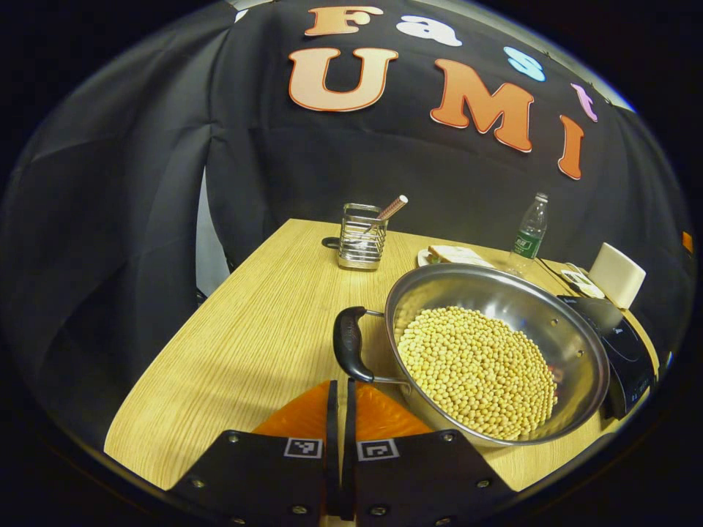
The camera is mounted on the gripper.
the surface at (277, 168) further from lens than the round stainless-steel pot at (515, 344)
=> Yep.
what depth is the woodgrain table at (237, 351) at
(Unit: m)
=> 0.192 m.
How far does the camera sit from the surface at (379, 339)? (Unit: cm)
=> 23.8 cm.
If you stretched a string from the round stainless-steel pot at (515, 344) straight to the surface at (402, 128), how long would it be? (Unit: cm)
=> 59.4 cm.
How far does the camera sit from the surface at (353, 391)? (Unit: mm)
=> 125 mm.
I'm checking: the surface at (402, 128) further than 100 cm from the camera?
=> Nope.
